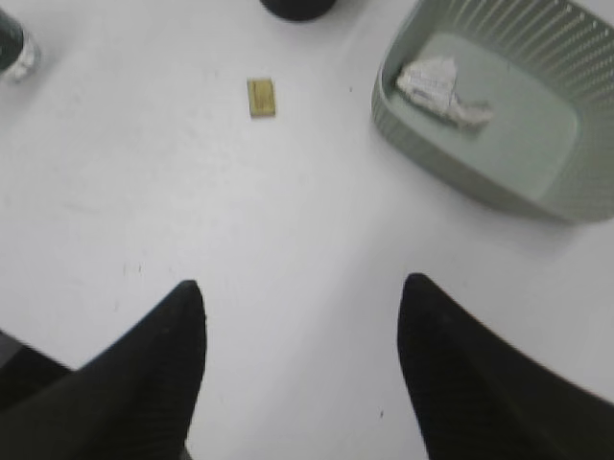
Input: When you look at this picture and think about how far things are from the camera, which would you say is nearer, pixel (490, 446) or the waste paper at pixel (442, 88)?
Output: Pixel (490, 446), it seems.
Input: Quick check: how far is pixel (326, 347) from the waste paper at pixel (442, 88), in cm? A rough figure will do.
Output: approx 24 centimetres
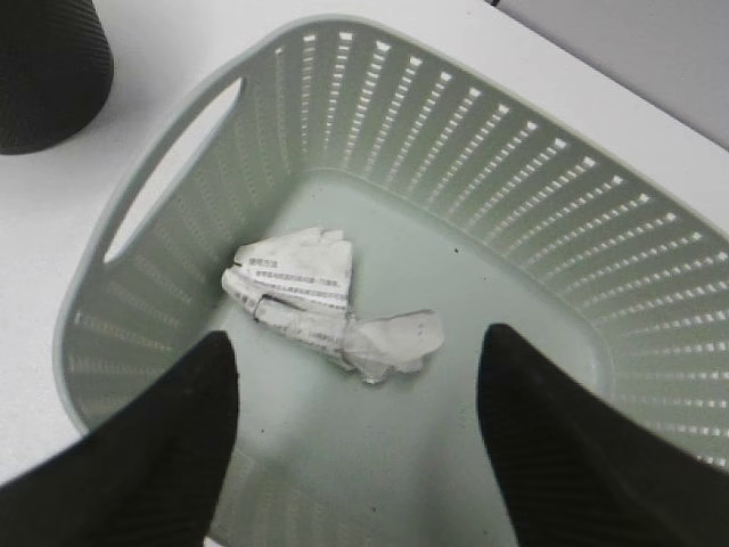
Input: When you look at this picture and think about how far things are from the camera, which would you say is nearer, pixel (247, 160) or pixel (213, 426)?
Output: Pixel (213, 426), it seems.
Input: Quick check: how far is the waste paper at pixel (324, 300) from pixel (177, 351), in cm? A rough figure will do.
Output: approx 6 centimetres
